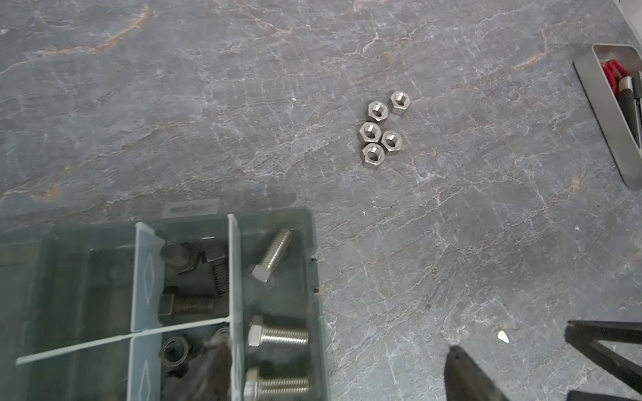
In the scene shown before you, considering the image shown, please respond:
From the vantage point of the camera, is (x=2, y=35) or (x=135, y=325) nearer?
(x=135, y=325)

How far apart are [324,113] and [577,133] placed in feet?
1.14

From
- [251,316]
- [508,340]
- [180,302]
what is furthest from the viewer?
[508,340]

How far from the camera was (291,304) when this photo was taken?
10.90 inches

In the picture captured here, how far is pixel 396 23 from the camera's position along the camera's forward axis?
1.303 ft

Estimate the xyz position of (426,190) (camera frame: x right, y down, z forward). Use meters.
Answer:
(0.119, -0.012, 0.329)

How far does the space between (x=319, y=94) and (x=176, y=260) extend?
0.731ft

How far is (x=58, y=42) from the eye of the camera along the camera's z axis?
0.33m

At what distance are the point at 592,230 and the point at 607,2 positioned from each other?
41.9 cm

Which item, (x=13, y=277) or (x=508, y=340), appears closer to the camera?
(x=13, y=277)

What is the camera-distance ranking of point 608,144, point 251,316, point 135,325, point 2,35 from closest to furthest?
1. point 135,325
2. point 251,316
3. point 2,35
4. point 608,144

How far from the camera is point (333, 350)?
10.73 inches

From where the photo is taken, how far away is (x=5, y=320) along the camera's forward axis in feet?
0.83

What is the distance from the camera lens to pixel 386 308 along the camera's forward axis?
28.8cm

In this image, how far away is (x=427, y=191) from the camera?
1.079ft

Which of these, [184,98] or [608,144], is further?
[608,144]

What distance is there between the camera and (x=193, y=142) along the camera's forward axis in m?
0.31

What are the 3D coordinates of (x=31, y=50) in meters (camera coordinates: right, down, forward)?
(-0.298, -0.146, 0.320)

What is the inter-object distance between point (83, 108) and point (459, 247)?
409mm

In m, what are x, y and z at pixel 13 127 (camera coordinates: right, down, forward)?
(-0.289, -0.065, 0.295)

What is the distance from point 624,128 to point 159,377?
57.5 centimetres

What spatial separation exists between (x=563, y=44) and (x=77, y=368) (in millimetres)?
686

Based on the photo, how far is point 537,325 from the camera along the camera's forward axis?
0.987ft
